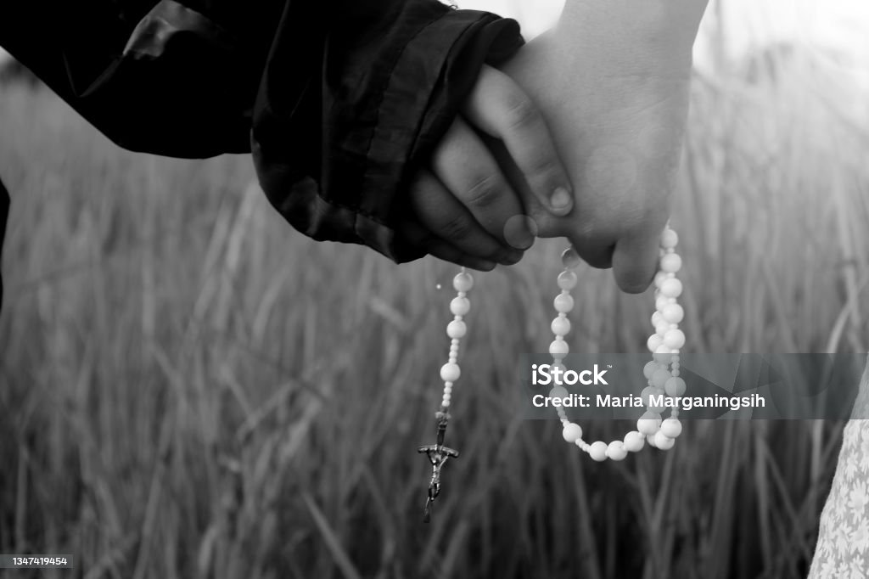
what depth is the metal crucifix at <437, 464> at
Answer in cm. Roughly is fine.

48 cm.

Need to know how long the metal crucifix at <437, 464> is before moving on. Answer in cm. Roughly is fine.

4 cm.

